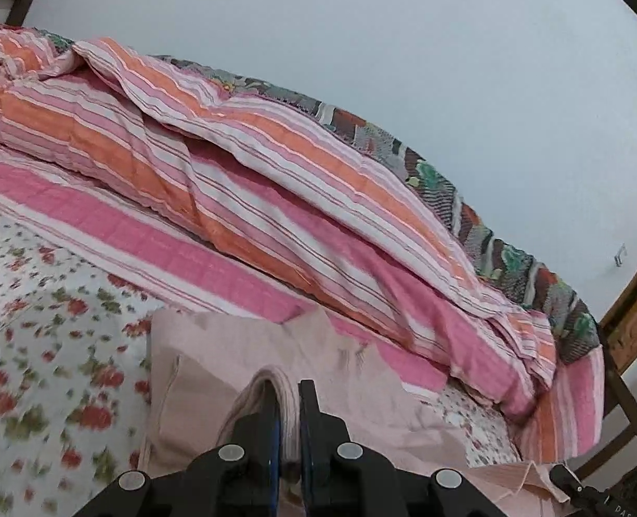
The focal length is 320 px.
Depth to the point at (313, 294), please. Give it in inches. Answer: About 17.1 inches.
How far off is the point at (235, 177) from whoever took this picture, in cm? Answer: Roughly 35.9 centimeters from the viewpoint.
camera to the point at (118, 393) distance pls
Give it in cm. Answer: Estimated at 18.8 centimeters.
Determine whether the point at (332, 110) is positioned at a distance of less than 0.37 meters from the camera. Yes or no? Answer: No.
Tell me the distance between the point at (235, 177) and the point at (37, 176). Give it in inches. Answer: It's about 10.8 inches.
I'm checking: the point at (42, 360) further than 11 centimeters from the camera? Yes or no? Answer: Yes.
